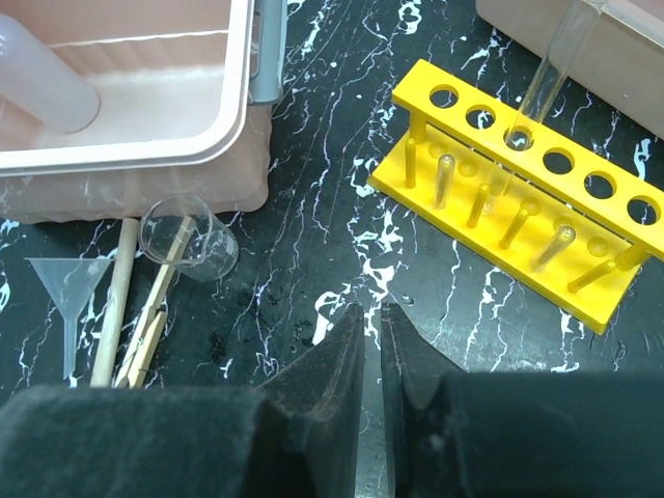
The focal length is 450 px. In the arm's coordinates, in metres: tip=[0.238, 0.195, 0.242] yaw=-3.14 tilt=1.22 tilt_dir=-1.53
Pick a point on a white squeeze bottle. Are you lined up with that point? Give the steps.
White squeeze bottle: pixel (32, 78)
Where the gripper would land if it went straight down: (391, 371)
Gap right in the picture ≈ -0.308 m
Gap up in the picture ≈ 0.246 m
Picture right, in the arm's axes = (cos(yaw), sin(yaw)) = (cos(-3.14), sin(-3.14)) = (-1.000, -0.002)
Picture up, in the arm's axes = (-sin(yaw), cos(yaw)) = (0.002, -1.000)
Move = gap right × picture right + gap up × picture up = -0.308 × (-1.000, -0.002) + 0.246 × (0.002, -1.000) = (0.308, -0.245) m
New position = tip + move = (0.238, 0.195) + (0.308, -0.245) = (0.546, -0.050) m
Length of the move = √(0.308² + (-0.245)²) = 0.394 m
Lined up (within 0.02 m)? 0.394 ≥ 0.02, so no
